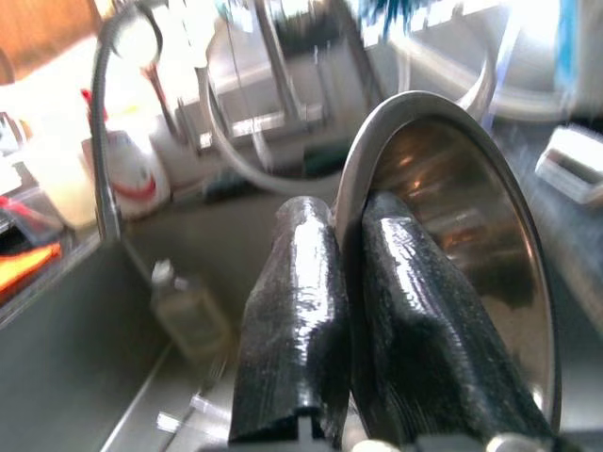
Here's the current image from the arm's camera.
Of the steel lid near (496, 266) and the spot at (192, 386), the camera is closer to the steel lid near (496, 266).
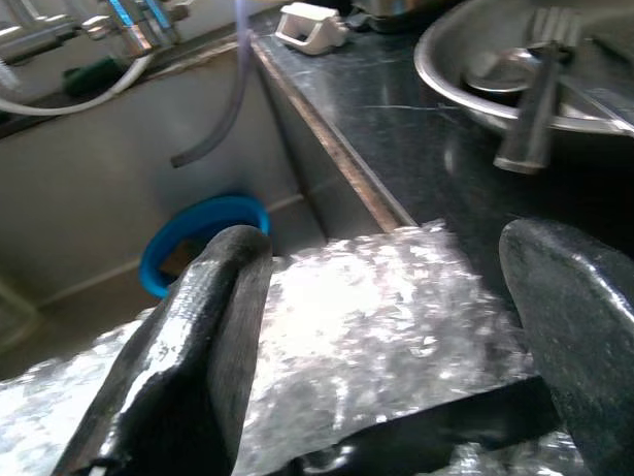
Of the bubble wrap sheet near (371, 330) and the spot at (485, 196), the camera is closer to the bubble wrap sheet near (371, 330).
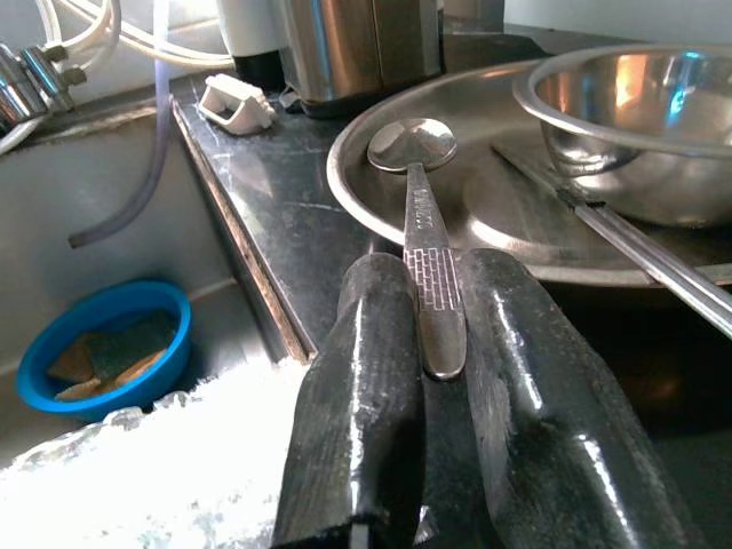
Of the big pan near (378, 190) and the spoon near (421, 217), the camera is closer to the spoon.
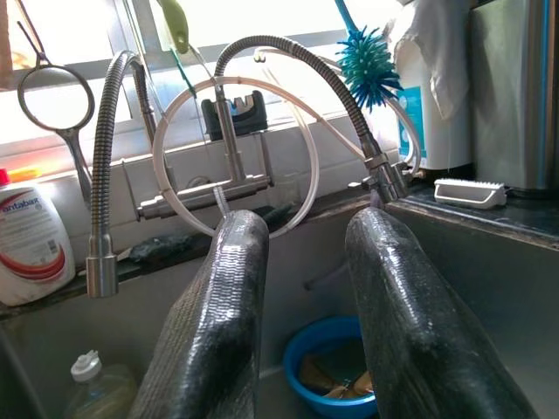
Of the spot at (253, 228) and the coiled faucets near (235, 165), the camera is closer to the spot at (253, 228).
